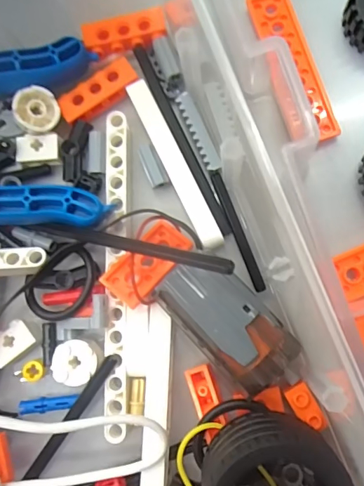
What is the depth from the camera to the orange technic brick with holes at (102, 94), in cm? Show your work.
Opposite edges: (62, 118), (133, 68)
Physical size parallel to the image plane ≈ 3.4 cm
Size in the image = √((133 − 62)² + (118 − 68)²) = 87 px
Focal length ≈ 430 px
Distance from the camera = focal length × physical size / size in the image = 430 × 3.4 / 87 = 16.8 cm
